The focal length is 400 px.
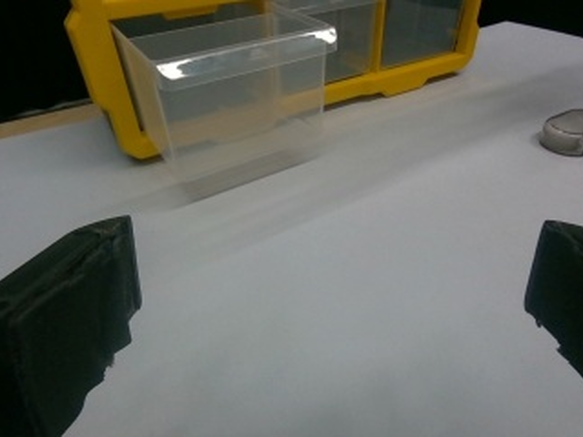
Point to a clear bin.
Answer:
(228, 101)

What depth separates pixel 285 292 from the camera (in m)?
0.221

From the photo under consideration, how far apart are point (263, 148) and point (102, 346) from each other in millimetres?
223

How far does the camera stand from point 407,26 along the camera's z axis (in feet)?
1.308

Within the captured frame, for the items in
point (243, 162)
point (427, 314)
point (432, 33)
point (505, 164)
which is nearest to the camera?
point (427, 314)

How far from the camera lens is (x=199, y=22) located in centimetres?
29.9

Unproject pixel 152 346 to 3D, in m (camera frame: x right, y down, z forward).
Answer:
(-0.069, 0.064, 0.197)

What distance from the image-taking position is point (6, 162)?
0.341 meters

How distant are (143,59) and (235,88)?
55mm

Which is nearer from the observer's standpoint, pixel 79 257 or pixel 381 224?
pixel 79 257

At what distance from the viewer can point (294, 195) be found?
0.952 ft

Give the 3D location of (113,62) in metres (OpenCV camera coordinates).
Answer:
(-0.122, -0.107, 0.271)

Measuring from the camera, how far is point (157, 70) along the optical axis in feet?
0.687

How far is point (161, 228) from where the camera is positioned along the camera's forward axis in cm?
26.8

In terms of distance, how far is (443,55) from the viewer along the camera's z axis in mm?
443

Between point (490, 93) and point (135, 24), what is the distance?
35.0 centimetres

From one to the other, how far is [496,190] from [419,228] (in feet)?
0.250
